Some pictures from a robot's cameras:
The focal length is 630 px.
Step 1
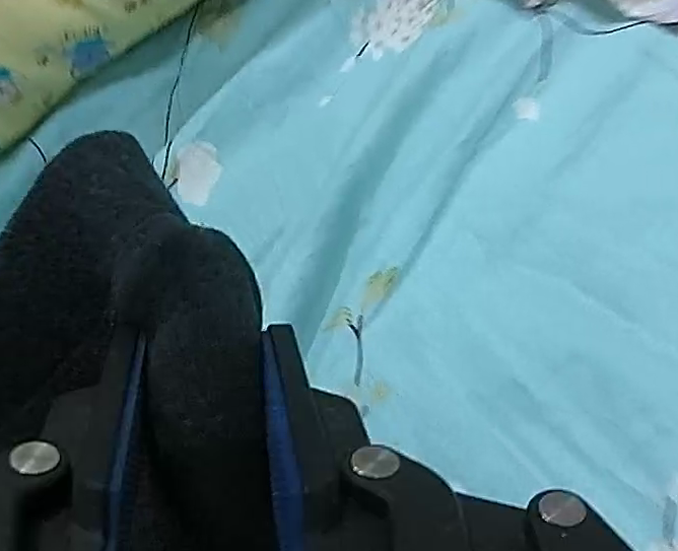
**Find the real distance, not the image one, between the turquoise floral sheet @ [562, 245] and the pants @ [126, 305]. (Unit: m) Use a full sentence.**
As the crow flies, the turquoise floral sheet @ [562, 245] to the pants @ [126, 305] is 0.167 meters.

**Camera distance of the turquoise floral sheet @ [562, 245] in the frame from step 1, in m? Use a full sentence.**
Along the camera's viewing axis, the turquoise floral sheet @ [562, 245] in the frame from step 1 is 0.228 meters out.

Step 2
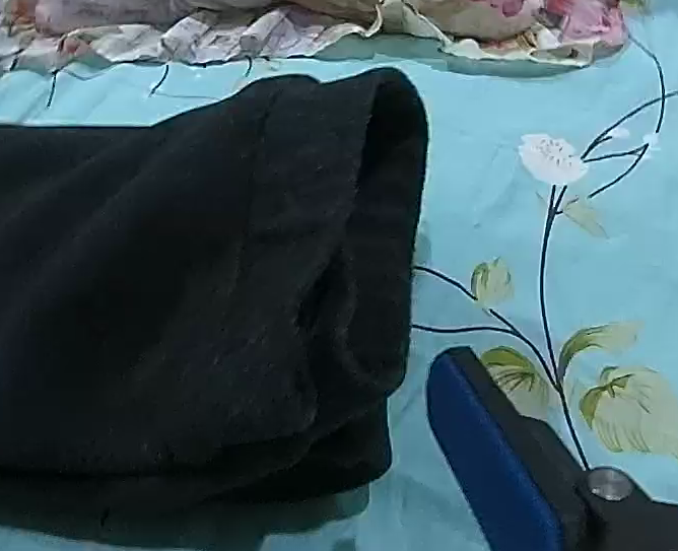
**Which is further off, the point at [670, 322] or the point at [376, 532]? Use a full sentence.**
Seen from the camera, of the point at [670, 322] and the point at [376, 532] the further one is the point at [670, 322].

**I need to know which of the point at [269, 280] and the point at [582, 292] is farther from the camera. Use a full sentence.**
Of the pair the point at [269, 280] and the point at [582, 292], the one farther out is the point at [582, 292].

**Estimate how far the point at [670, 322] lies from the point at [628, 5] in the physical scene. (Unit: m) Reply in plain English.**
Straight-line distance, the point at [628, 5] to the point at [670, 322]: 0.220 meters.

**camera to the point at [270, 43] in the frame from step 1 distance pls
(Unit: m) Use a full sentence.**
The camera's distance to the point at [270, 43] in the frame from step 1 comes out to 0.334 meters.

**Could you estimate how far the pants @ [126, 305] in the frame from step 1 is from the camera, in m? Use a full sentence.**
The estimated depth of the pants @ [126, 305] in the frame from step 1 from the camera is 0.123 meters.

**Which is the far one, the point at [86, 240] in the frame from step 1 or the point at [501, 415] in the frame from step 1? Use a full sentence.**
For the point at [86, 240] in the frame from step 1 versus the point at [501, 415] in the frame from step 1, the deeper object is the point at [501, 415] in the frame from step 1.

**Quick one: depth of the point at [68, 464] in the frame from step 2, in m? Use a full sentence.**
The range from the camera to the point at [68, 464] in the frame from step 2 is 0.159 meters.

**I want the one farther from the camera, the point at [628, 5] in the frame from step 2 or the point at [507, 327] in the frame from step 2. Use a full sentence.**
Out of the point at [628, 5] in the frame from step 2 and the point at [507, 327] in the frame from step 2, the one further from the camera is the point at [628, 5] in the frame from step 2.

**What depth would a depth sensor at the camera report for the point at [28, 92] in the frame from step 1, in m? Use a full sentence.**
The point at [28, 92] in the frame from step 1 lies at roughly 0.328 meters from the camera.

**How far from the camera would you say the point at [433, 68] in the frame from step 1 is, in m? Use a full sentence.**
The point at [433, 68] in the frame from step 1 is at a depth of 0.285 meters.

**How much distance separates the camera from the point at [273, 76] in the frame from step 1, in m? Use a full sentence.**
In camera coordinates, the point at [273, 76] in the frame from step 1 has a depth of 0.323 meters.

